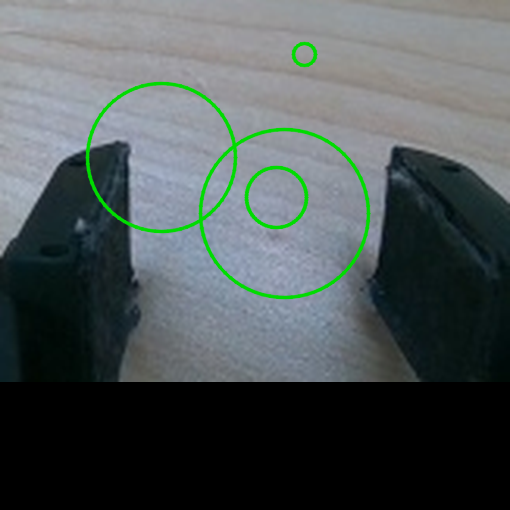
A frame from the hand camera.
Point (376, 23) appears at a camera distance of 5.5 inches.
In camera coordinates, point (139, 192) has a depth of 4.7 inches.
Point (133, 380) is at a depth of 4.0 inches.
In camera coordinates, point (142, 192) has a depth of 4.7 inches.
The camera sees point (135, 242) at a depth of 4.5 inches.
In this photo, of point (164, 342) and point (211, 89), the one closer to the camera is point (164, 342).
